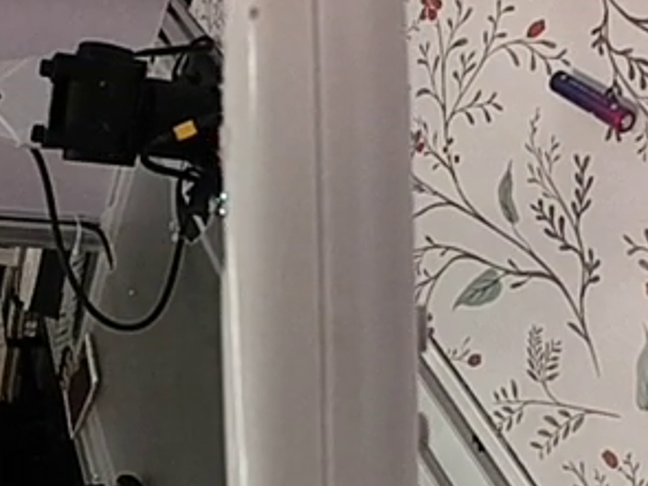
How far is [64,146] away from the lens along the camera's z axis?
50.5 cm

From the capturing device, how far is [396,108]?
6.2 cm

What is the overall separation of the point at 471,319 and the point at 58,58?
33.7cm

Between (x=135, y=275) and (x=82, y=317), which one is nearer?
(x=135, y=275)

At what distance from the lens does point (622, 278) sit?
0.278 m

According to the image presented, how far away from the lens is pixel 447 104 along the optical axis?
0.375 metres

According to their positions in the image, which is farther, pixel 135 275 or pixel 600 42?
pixel 135 275

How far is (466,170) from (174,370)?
1.240ft

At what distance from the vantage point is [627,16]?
28.3cm

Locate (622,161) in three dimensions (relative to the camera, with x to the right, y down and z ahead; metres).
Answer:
(0.119, -0.034, 0.283)

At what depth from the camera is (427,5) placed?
39.6 centimetres

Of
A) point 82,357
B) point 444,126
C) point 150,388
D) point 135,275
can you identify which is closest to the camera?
point 444,126

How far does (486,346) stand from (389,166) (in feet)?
0.949

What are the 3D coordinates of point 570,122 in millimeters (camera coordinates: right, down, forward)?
(104, -53, 307)

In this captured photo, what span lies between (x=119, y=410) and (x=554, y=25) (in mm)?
628

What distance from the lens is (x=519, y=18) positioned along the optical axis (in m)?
0.336

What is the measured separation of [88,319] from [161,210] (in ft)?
0.899

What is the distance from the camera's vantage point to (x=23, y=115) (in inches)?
19.32

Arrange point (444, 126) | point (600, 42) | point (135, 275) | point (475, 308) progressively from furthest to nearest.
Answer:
1. point (135, 275)
2. point (444, 126)
3. point (475, 308)
4. point (600, 42)

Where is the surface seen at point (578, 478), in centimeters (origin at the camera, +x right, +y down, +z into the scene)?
(10.5, 9.5, 28.4)

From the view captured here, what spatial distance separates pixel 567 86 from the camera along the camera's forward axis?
0.972 ft

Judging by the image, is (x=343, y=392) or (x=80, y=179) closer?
(x=343, y=392)

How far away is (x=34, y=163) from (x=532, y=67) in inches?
24.48
